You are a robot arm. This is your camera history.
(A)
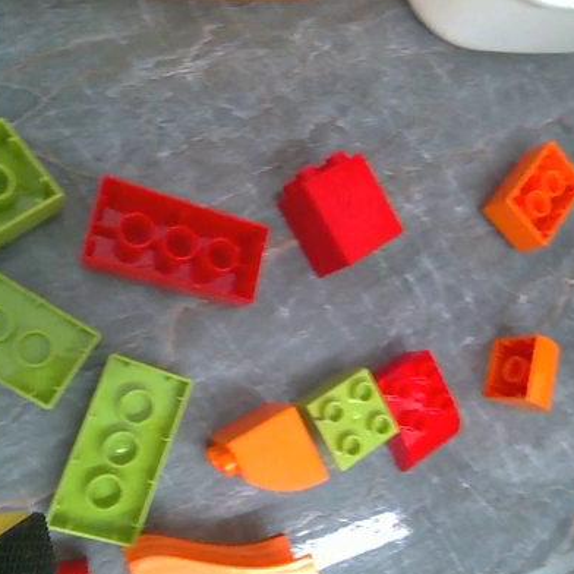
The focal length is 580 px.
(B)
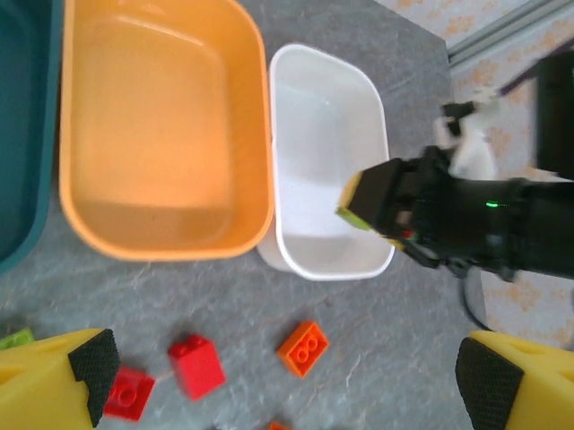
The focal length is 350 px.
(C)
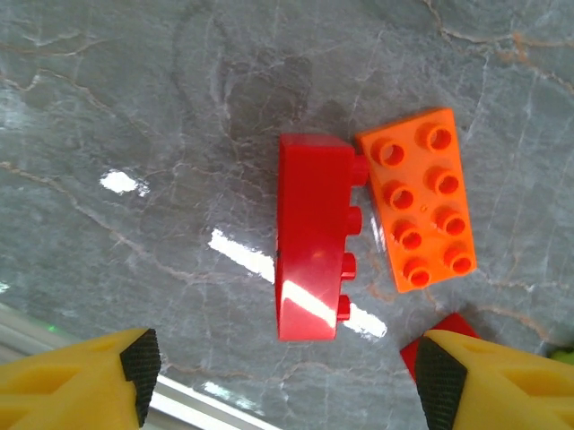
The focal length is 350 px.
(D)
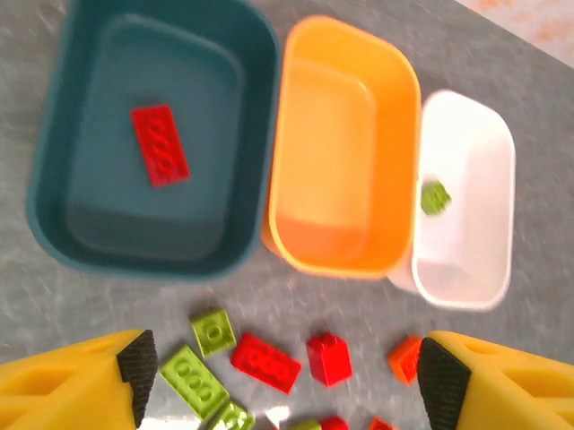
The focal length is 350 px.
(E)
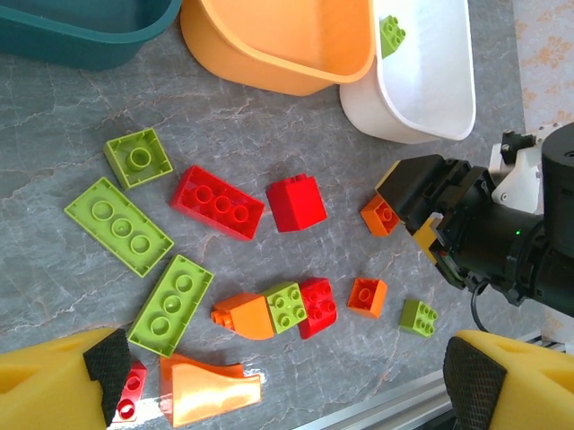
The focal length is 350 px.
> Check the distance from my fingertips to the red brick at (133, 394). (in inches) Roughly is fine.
Distance is 7 in.
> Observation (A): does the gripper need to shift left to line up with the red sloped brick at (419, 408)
Nope.
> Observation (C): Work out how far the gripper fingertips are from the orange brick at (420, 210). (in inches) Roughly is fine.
That's about 3 in.
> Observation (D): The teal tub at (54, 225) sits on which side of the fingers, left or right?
Left, no doubt.
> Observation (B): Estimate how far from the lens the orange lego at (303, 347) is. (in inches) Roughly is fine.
Roughly 14 in from the viewpoint.
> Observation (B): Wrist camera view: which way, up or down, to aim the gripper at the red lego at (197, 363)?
Move the hand down.
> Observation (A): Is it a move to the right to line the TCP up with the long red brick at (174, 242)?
Nope.
